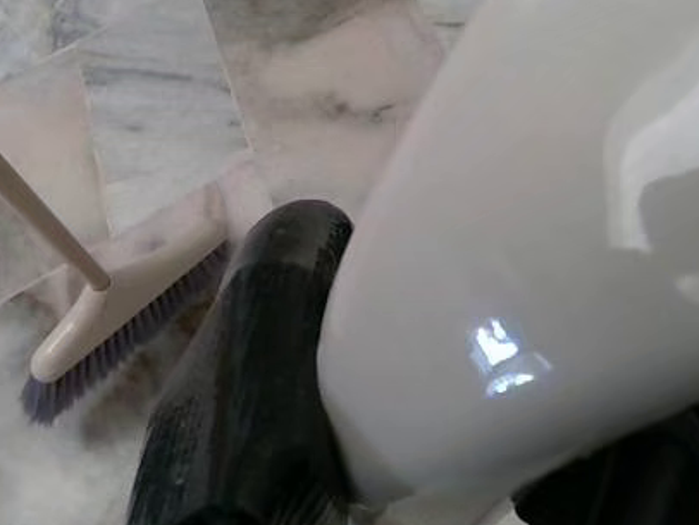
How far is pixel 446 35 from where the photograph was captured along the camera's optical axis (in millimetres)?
970

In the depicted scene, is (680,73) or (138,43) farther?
(138,43)

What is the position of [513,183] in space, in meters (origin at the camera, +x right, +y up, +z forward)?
(0.019, 0.009, 0.079)

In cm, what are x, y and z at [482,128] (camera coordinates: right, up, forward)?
(1.6, 1.6, 8.2)

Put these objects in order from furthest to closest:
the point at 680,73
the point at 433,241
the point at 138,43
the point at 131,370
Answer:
the point at 138,43, the point at 131,370, the point at 433,241, the point at 680,73

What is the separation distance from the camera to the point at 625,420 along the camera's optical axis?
0.086 metres

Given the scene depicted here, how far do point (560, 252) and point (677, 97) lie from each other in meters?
0.020

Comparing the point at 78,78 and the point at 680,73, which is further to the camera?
the point at 78,78

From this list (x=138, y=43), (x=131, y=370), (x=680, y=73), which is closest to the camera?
(x=680, y=73)

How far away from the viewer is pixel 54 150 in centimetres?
88.4

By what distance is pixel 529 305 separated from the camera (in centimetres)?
8.1

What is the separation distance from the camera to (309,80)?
0.936m

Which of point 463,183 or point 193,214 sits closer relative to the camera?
point 463,183

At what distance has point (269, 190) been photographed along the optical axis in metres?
0.866

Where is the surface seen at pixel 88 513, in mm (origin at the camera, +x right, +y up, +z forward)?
(-264, -255, 699)

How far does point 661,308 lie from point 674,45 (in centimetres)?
2.6

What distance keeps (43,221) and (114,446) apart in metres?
0.338

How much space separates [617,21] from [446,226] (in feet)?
0.098

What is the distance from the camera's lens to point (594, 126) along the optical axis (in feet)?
0.238

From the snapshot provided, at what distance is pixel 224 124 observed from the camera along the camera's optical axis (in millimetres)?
905

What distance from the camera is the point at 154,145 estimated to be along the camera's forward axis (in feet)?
2.920
